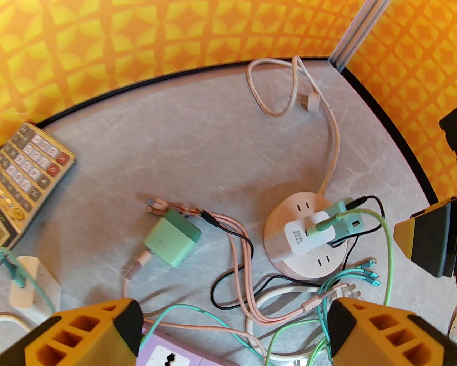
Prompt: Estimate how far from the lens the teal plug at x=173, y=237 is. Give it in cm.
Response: 22.2 cm

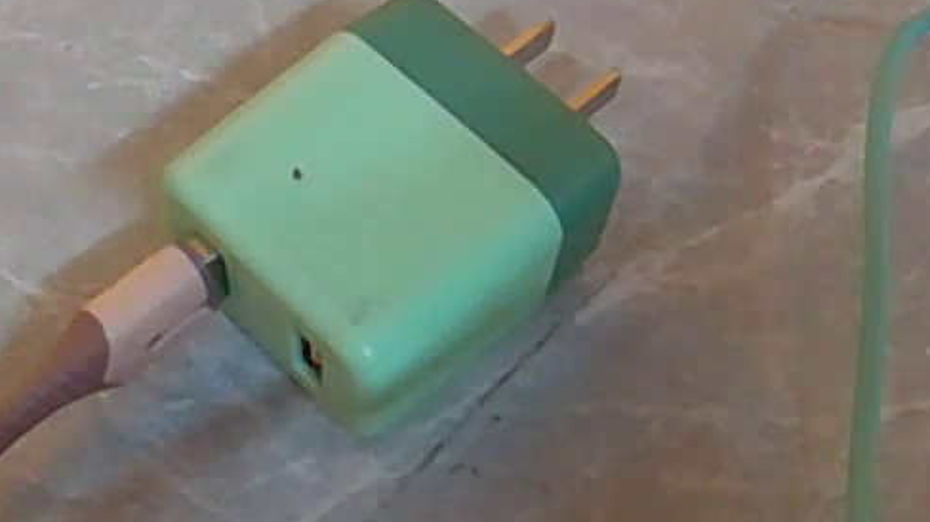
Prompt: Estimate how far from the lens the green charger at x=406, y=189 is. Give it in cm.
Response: 15.5 cm

